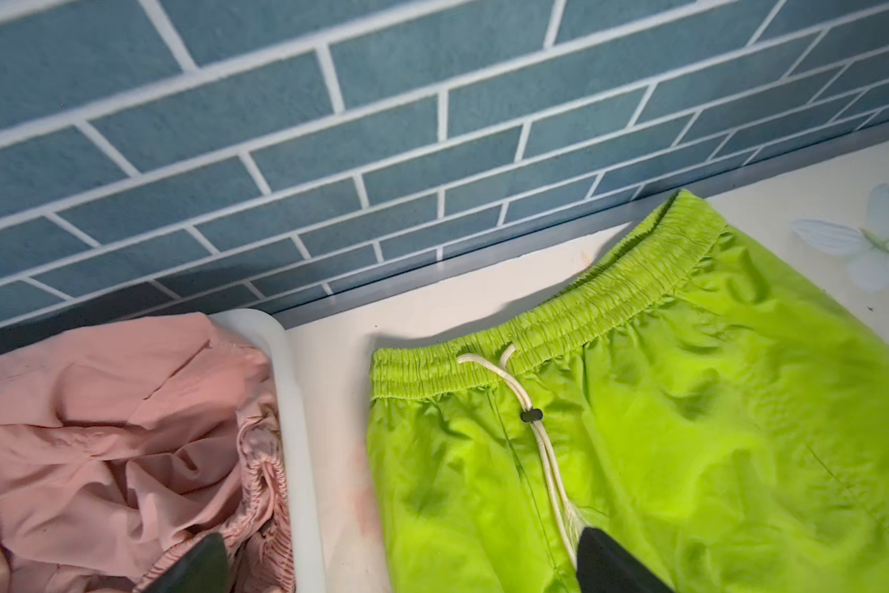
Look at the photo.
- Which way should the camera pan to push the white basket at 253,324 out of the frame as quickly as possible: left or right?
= right
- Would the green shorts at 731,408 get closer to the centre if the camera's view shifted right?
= yes
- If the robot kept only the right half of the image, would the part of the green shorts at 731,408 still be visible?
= yes
